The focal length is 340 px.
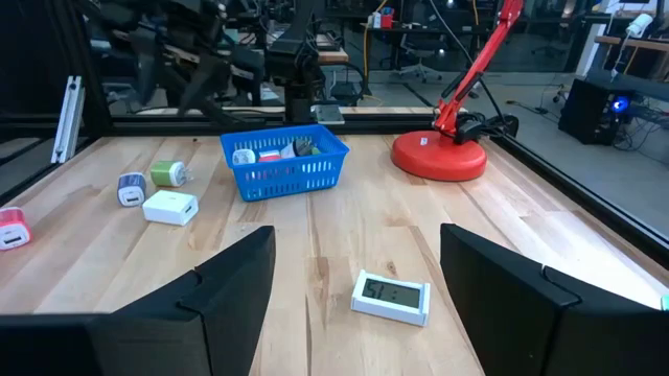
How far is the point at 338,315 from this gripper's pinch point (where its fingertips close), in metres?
0.193

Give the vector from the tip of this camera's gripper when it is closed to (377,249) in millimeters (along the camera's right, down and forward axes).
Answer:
(38, 48, 248)

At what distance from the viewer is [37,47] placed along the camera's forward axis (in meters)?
0.587

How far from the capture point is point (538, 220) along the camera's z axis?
1.344ft

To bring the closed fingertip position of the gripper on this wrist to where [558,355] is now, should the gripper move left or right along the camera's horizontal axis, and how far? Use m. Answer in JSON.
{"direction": "right", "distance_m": 0.029}

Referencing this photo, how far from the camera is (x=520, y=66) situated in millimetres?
4638

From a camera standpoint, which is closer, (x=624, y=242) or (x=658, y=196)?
(x=624, y=242)

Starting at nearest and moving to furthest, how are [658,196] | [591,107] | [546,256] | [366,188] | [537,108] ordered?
[546,256] → [366,188] → [658,196] → [591,107] → [537,108]

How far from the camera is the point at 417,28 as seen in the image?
3655 mm

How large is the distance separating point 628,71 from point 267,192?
155.81 inches

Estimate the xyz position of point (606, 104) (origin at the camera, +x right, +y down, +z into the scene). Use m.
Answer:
(2.216, -0.645, 2.716)

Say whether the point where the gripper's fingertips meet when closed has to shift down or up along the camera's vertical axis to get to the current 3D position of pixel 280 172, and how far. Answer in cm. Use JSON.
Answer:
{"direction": "up", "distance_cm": 3.3}

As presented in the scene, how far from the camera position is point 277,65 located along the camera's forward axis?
1.878ft

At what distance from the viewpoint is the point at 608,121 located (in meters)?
2.781

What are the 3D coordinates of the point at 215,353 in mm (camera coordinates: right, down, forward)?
(-22, 32, 63)

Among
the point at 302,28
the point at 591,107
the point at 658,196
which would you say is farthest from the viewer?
the point at 591,107

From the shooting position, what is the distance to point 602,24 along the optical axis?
3.150m

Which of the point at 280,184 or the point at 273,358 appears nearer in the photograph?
the point at 273,358

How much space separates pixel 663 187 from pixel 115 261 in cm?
301.7

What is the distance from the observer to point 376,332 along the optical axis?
267mm

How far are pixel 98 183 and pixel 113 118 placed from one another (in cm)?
21.4

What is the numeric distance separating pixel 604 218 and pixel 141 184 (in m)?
0.566

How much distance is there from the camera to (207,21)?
379 mm

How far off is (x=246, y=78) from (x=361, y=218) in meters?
0.222

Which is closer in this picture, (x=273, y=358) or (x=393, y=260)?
(x=273, y=358)

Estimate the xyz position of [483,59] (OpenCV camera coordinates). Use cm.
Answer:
(24.2, -20.1, 54.1)

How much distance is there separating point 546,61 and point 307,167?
5.107m
